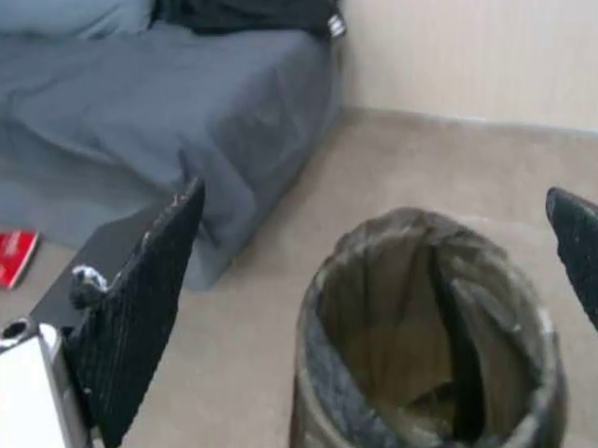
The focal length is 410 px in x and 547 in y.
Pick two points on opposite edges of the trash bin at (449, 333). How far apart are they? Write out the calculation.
Real size ≈ 24.3 cm
Edges: (297, 331), (555, 335)
Size in the image = √((555 − 297)² + (335 − 331)²) = 258 px
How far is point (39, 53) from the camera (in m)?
1.156
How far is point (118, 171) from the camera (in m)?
0.802
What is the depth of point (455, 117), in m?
1.288
